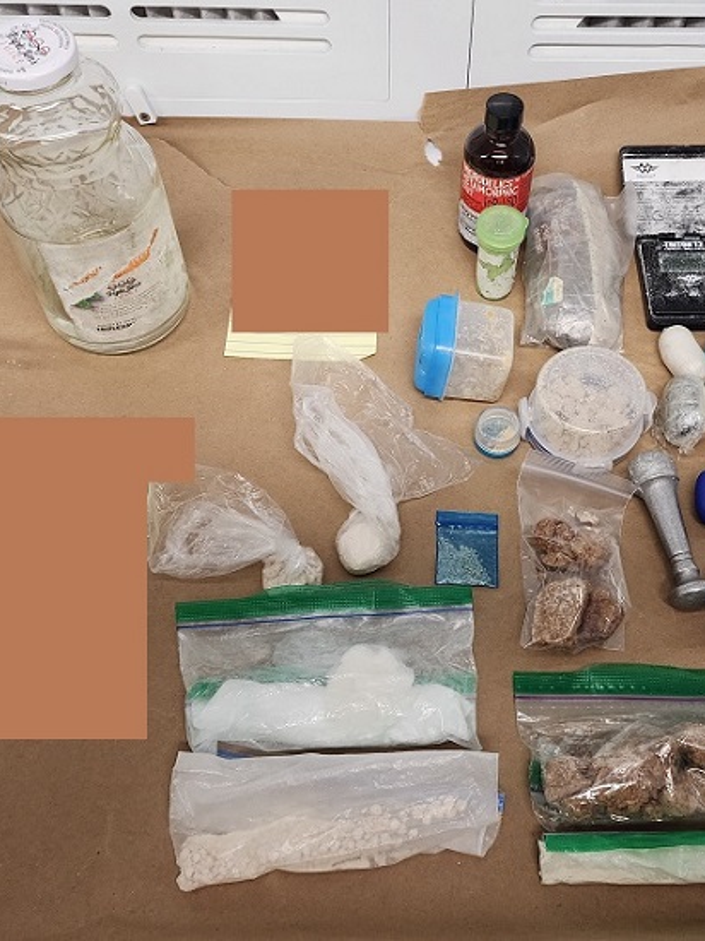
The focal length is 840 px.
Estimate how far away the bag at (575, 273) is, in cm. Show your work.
Edges: (572, 177), (559, 350)
Actual size: about 12.7 cm
Size in the image = sqrt((572 - 559)^2 + (350 - 177)^2) = 173 px
Distance = focal length * actual size / size in the image = 840 * 12.7 / 173 = 61.7 cm
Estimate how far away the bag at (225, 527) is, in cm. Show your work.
Edges: (148, 544), (323, 565)
Actual size: about 10.4 cm
Size in the image = sqrt((323 - 148)^2 + (565 - 544)^2) = 176 px
Distance = focal length * actual size / size in the image = 840 * 10.4 / 176 = 49.6 cm
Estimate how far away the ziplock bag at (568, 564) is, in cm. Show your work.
Edges: (577, 464), (567, 652)
Actual size: about 10.8 cm
Size in the image = sqrt((577 - 567)^2 + (652 - 464)^2) = 188 px
Distance = focal length * actual size / size in the image = 840 * 10.8 / 188 = 48.3 cm
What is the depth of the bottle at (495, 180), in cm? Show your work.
Edges: (492, 95), (476, 248)
Actual size: about 11.2 cm
Size in the image = sqrt((492 - 476)^2 + (248 - 95)^2) = 154 px
Distance = focal length * actual size / size in the image = 840 * 11.2 / 154 = 61.1 cm
